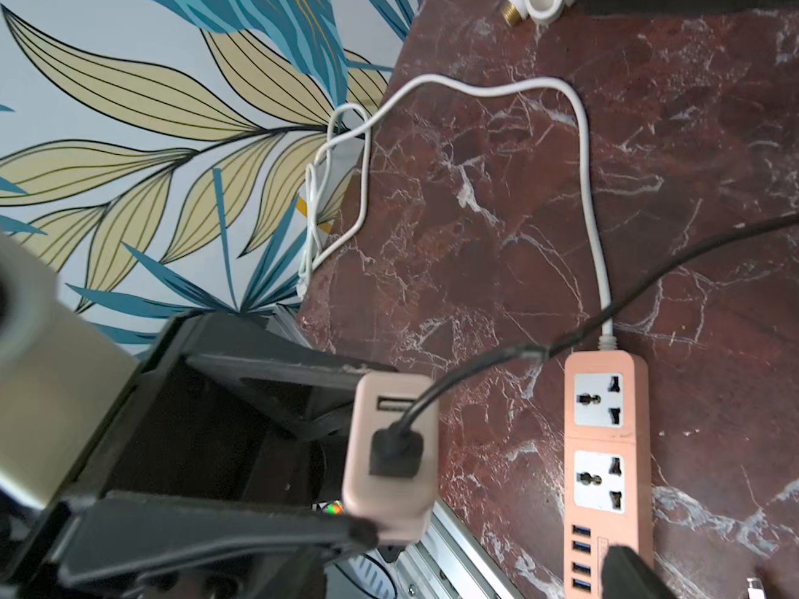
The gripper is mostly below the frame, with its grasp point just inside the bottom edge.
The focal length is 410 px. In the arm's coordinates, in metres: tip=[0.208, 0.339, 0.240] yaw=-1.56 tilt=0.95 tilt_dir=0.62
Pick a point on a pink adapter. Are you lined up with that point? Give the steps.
Pink adapter: at (391, 497)
Where the gripper would land if lowered straight down: (682, 494)
Gap right in the image ≈ -0.024 m
Gap up in the image ≈ 0.013 m
Image right, in the arm's axes = (cos(yaw), sin(yaw)) = (cos(-1.56), sin(-1.56)) = (0.011, -1.000)
Image up, in the arm's axes = (-sin(yaw), cos(yaw)) = (1.000, 0.011)
Move = gap right × image right + gap up × image up = -0.024 × (0.011, -1.000) + 0.013 × (1.000, 0.011) = (0.013, 0.024) m
Goal = tip + move = (0.208, 0.339) + (0.013, 0.024) = (0.221, 0.363) m
Length of the move = √(0.013² + 0.024²) = 0.027 m
Lined up (within 0.02 m)? 0.027 ≥ 0.02, so no
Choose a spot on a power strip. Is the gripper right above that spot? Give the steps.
Power strip: at (606, 443)
Where the gripper would land if lowered straight down: (682, 494)
Gap right in the image ≈ -0.037 m
Gap up in the image ≈ 0.029 m
Image right, in the arm's axes = (cos(yaw), sin(yaw)) = (cos(-1.56), sin(-1.56)) = (0.011, -1.000)
Image up, in the arm's axes = (-sin(yaw), cos(yaw)) = (1.000, 0.011)
Move = gap right × image right + gap up × image up = -0.037 × (0.011, -1.000) + 0.029 × (1.000, 0.011) = (0.029, 0.037) m
Goal = tip + move = (0.208, 0.339) + (0.029, 0.037) = (0.237, 0.376) m
Length of the move = √(0.029² + 0.037²) = 0.047 m
Lined up (within 0.02 m)? 0.047 ≥ 0.02, so no
